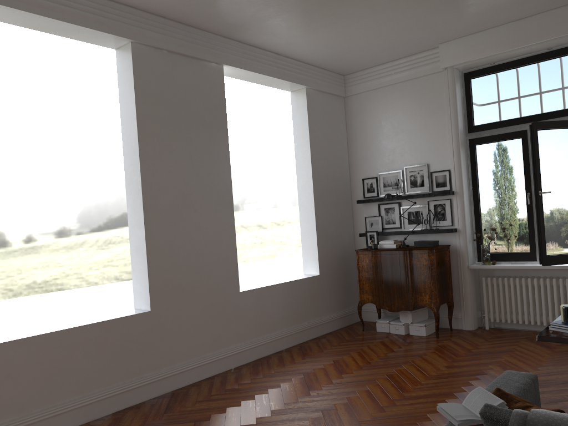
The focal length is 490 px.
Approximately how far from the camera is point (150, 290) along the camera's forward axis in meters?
5.06

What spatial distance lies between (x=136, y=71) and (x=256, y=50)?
74.8 inches

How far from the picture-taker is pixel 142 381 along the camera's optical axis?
4.91m

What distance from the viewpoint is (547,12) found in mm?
5921

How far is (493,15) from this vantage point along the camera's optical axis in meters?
5.94

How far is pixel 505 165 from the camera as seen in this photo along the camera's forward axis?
672 centimetres

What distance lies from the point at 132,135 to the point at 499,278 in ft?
16.6

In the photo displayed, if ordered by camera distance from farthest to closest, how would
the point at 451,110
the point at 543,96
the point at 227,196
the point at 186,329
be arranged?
the point at 451,110 → the point at 543,96 → the point at 227,196 → the point at 186,329

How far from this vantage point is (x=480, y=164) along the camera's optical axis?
6936 mm

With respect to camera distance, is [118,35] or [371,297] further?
[371,297]

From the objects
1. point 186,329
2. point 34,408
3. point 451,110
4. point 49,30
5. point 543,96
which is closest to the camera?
point 34,408

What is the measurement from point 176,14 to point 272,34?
1.25 m

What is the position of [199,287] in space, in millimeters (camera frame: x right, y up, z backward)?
(-949, -715, -5554)

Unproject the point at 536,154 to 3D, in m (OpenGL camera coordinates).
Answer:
(3.04, 0.84, -5.94)

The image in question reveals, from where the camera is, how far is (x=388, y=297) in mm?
6893

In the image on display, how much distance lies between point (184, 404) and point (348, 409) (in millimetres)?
1589

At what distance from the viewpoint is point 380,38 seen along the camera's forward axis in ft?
21.1

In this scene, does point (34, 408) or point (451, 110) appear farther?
point (451, 110)

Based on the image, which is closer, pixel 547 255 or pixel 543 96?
pixel 547 255

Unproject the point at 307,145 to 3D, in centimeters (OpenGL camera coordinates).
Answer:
(35, 117, -729)

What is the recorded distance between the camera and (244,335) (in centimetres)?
604

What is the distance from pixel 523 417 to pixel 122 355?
376cm

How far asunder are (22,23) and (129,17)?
101cm
